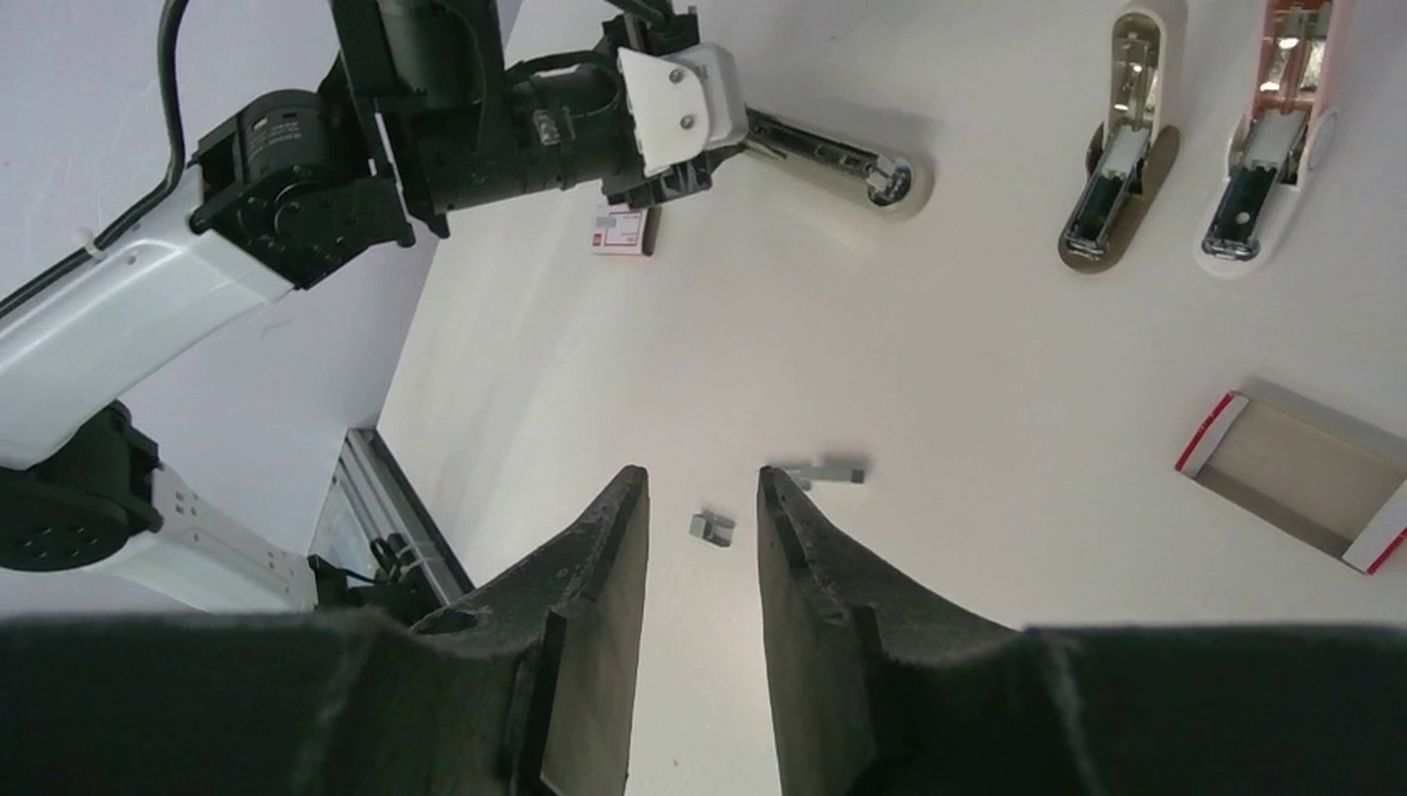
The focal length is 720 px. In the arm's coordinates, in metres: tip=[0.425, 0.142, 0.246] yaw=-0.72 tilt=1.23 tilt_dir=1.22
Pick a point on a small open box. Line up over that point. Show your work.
Small open box: pixel (1293, 473)
Going straight down, the gripper lands at: (1075, 505)
Error right in the image: about 0.078 m
Error up in the image: about 0.010 m
Image right, in the arm's axes = (cos(yaw), sin(yaw)) = (cos(-0.72), sin(-0.72)) = (0.752, -0.659)
Image up, in the arm's axes = (-sin(yaw), cos(yaw)) = (0.659, 0.752)
Move = error right * image right + error up * image up = 0.078 * (0.752, -0.659) + 0.010 * (0.659, 0.752) = (0.065, -0.044) m
Goal = tip + move = (0.425, 0.142) + (0.065, -0.044) = (0.490, 0.098) m
Distance to move = sqrt(0.065^2 + (-0.044)^2) = 0.078 m
Lined up to begin with (within 0.02 m)? 0.078 >= 0.02, so no
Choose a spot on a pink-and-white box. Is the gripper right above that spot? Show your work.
Pink-and-white box: pixel (623, 232)
Going straight down, the gripper lands at: (1075, 505)
Error right in the image: about -0.304 m
Error up in the image: about 0.216 m
Image right, in the arm's axes = (cos(yaw), sin(yaw)) = (cos(-0.72), sin(-0.72)) = (0.752, -0.659)
Image up, in the arm's axes = (-sin(yaw), cos(yaw)) = (0.659, 0.752)
Move = error right * image right + error up * image up = -0.304 * (0.752, -0.659) + 0.216 * (0.659, 0.752) = (-0.086, 0.363) m
Goal = tip + move = (0.425, 0.142) + (-0.086, 0.363) = (0.339, 0.505) m
Distance to move = sqrt((-0.086)^2 + 0.363^2) = 0.373 m
Lined up (within 0.02 m)? 0.373 >= 0.02, so no
